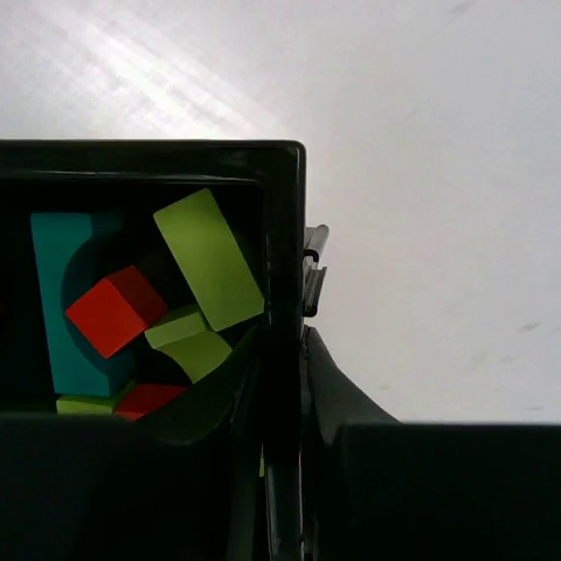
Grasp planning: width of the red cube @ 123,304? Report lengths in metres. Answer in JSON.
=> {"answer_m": 0.030}
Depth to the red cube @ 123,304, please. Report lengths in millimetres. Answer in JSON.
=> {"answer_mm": 163}
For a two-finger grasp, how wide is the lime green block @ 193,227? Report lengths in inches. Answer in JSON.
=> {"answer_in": 0.8}
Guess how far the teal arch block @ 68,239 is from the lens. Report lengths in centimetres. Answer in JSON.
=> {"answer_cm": 15.7}
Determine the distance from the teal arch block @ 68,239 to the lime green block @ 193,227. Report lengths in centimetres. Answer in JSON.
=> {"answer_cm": 4.4}
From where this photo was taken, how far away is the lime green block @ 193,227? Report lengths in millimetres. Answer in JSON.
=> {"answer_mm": 155}
